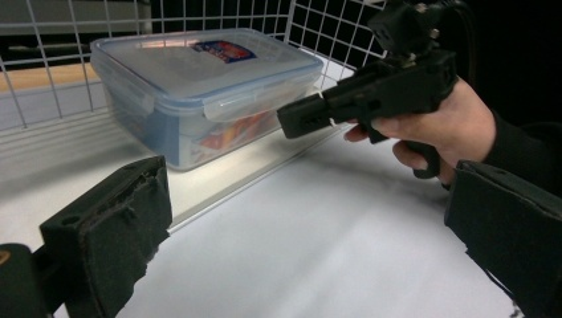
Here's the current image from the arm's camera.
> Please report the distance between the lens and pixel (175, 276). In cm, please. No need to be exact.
Around 18cm.
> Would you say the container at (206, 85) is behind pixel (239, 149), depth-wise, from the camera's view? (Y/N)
N.
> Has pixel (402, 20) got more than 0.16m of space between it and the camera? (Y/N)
Y.
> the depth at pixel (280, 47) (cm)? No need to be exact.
Around 31cm.
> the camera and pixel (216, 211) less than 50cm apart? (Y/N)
Y.
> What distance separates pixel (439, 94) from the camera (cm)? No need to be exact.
Around 21cm.
